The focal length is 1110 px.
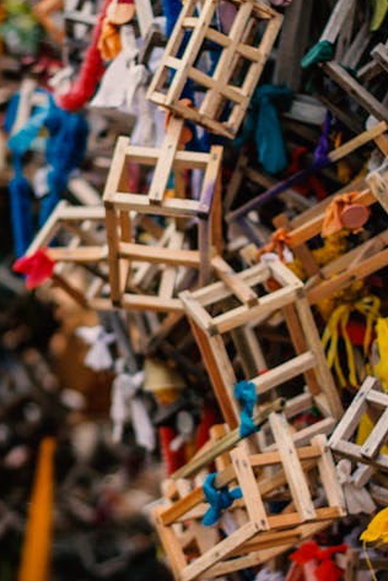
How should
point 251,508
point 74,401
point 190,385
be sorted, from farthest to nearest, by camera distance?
point 74,401, point 190,385, point 251,508

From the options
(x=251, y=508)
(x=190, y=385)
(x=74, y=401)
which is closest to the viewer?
(x=251, y=508)

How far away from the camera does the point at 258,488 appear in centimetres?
398

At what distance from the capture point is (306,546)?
4400 mm

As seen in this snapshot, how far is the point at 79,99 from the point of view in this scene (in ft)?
16.6

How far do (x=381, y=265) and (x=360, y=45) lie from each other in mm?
883

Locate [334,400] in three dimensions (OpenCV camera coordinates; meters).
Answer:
(0.55, 0.43, 4.33)

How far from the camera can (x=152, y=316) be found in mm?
4987

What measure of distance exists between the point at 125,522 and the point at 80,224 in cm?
454

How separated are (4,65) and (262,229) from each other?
2.79 m

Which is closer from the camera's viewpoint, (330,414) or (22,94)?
(330,414)

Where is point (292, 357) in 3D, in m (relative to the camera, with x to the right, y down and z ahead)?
(0.42, 0.29, 4.75)

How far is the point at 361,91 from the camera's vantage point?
4204 mm

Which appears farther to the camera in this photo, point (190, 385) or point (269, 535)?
point (190, 385)

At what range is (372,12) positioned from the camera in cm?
442

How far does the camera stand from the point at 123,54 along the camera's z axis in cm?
470

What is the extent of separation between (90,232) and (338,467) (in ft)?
5.40

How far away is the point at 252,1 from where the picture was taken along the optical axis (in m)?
4.24

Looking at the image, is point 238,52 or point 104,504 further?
point 104,504

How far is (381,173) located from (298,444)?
1066mm

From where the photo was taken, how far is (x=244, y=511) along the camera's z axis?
445cm

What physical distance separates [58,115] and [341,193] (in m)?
1.53

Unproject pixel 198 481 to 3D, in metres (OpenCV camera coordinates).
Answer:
(0.02, 0.80, 4.66)
